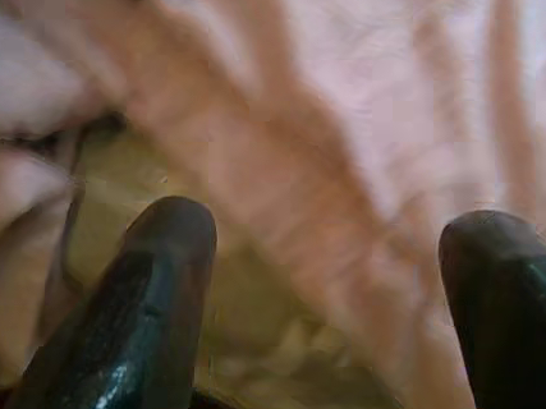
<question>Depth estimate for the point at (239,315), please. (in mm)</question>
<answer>254 mm.</answer>
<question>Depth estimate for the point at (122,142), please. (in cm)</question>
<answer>27.0 cm.</answer>
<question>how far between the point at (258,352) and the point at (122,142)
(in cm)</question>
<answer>12.9 cm.</answer>
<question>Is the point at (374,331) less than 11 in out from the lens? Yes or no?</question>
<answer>Yes.</answer>
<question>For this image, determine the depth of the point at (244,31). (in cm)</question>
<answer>25.5 cm.</answer>
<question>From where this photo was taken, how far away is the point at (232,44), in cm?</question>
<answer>25.4 cm.</answer>
